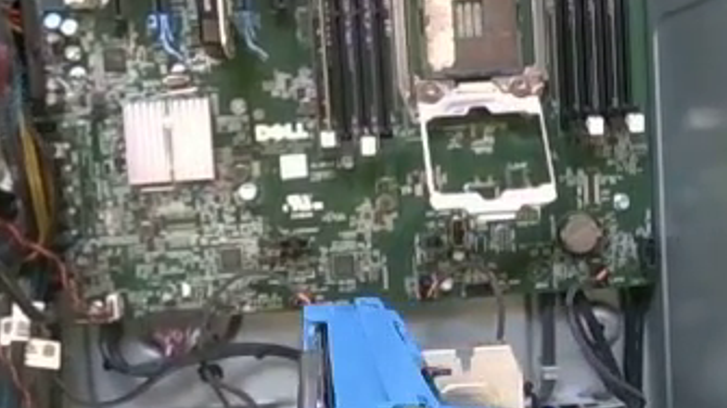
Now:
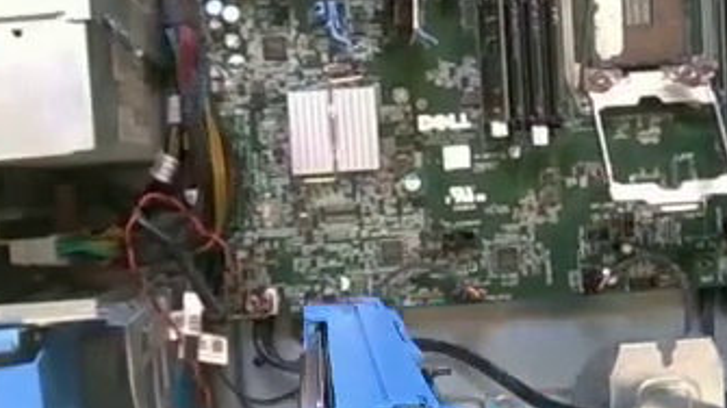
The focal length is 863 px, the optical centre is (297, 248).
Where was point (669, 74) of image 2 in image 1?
[500, 85]
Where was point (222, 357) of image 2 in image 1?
[53, 361]
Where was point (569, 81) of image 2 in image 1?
[402, 92]
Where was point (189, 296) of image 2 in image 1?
[14, 303]
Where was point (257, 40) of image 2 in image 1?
[97, 52]
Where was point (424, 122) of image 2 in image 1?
[261, 132]
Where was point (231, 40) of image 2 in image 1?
[71, 52]
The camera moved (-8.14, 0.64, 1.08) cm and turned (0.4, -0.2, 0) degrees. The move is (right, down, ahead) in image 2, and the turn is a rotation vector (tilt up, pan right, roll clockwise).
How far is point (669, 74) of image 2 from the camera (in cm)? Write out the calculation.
In image 1: (500, 85)
Lens distortion: small
Without the rotation = (500, 85) rotated by (-0.4, 0.2, 0) degrees = (503, 91)
Shift in x = 503 - 669 = -166 px
Pixels from centre = 503 - 297 = 206 px
Depth = (focal length * move right - pixels from centre * move ahead) / shift = (863 * (-8.14) - 206 * 1.08) / (-166) = (-7024.82 - 222.48) / (-166) = -7247.3 / (-166) = 43.7 cm
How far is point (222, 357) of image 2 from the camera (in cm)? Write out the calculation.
In image 1: (53, 361)
Lens distortion: small
Without the rotation = (53, 361) rotated by (-0.4, 0.2, 0) degrees = (56, 367)
Shift in x = 56 - 222 = -166 px
Pixels from centre = 56 - 297 = -241 px
Depth = (focal length * move right - pixels from centre * move ahead) / shift = (863 * (-8.14) - (-241) * 1.08) / (-166) = (-7024.82 - (-260.28)) / (-166) = -6764.54 / (-166) = 40.8 cm
